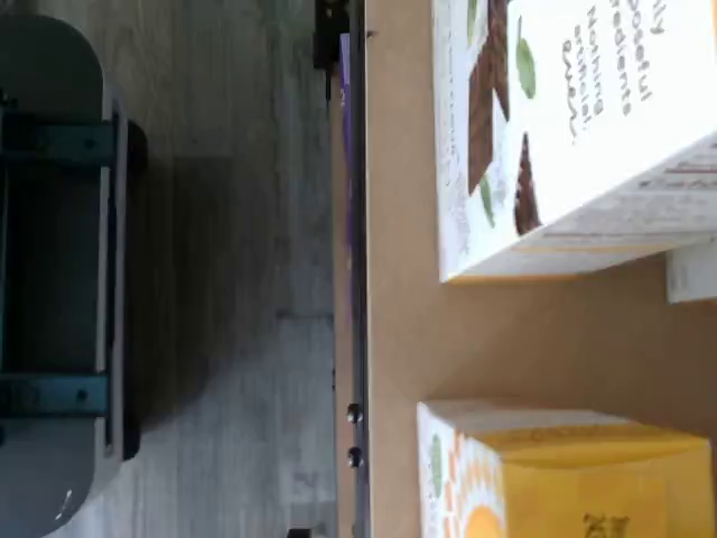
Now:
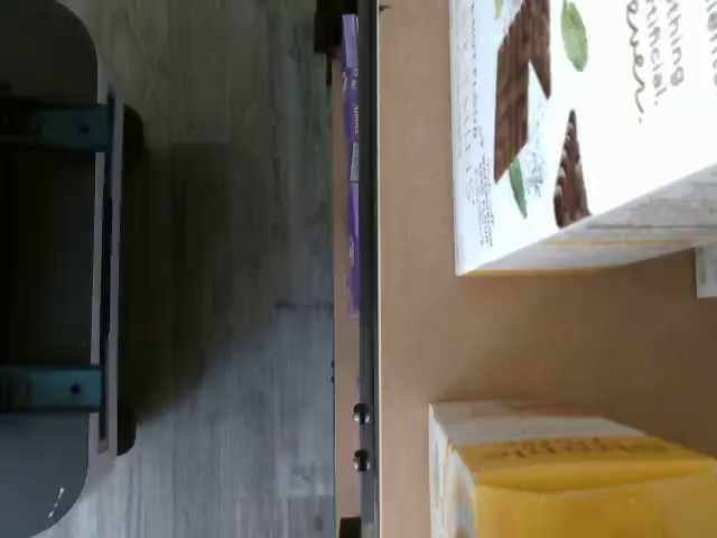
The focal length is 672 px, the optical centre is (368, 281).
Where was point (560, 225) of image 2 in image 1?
[520, 234]
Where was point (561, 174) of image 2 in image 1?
[519, 188]
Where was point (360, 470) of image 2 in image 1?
[353, 466]
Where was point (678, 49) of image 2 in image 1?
[598, 84]
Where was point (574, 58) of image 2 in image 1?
[526, 88]
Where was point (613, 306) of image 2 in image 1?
[588, 310]
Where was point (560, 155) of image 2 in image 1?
[517, 171]
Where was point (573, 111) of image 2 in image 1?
[526, 133]
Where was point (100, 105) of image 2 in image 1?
[105, 121]
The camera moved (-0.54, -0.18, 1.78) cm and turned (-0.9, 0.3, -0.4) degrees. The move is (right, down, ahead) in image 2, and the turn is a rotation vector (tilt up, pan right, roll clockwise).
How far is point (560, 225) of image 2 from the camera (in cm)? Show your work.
Same point in image 1: (520, 234)
Lens distortion: small
Without the rotation = (520, 234) rotated by (0.9, -0.3, 0.4) degrees = (517, 224)
Shift in x = 517 - 560 = -43 px
Pixels from centre = 517 - 368 = 149 px
Depth = (focal length * move right - pixels from centre * move ahead) / shift = (672 * (-0.54) - 149 * 1.78) / (-43) = (-362.88 - 265.22) / (-43) = -628.1 / (-43) = 14.6 cm
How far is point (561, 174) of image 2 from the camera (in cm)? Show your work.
Same point in image 1: (519, 188)
Lens distortion: small
Without the rotation = (519, 188) rotated by (0.9, -0.3, 0.4) degrees = (516, 178)
Shift in x = 516 - 561 = -45 px
Pixels from centre = 516 - 368 = 148 px
Depth = (focal length * move right - pixels from centre * move ahead) / shift = (672 * (-0.54) - 148 * 1.78) / (-45) = (-362.88 - 263.44) / (-45) = -626.32 / (-45) = 13.9 cm
